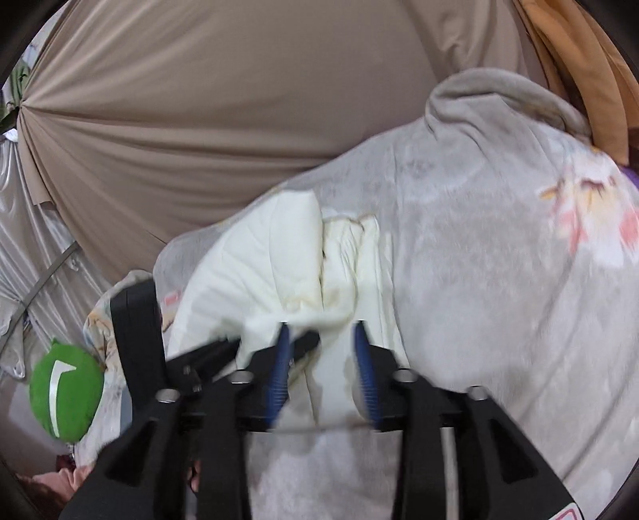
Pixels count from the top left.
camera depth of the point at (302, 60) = 36 centimeters
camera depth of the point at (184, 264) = 61 centimeters
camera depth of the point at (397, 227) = 32 centimeters
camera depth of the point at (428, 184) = 34 centimeters
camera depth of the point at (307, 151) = 54 centimeters
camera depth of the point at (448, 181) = 32 centimeters
